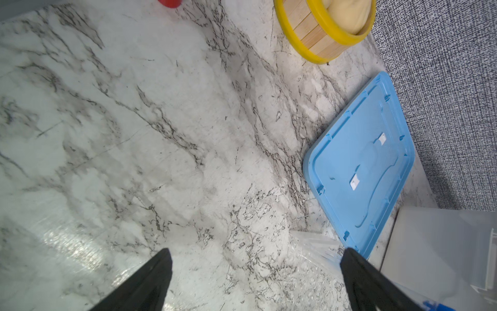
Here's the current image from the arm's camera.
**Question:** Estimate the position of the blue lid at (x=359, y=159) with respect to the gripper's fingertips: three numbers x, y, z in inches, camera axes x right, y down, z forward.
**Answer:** (8.3, -2.0, 10.2)

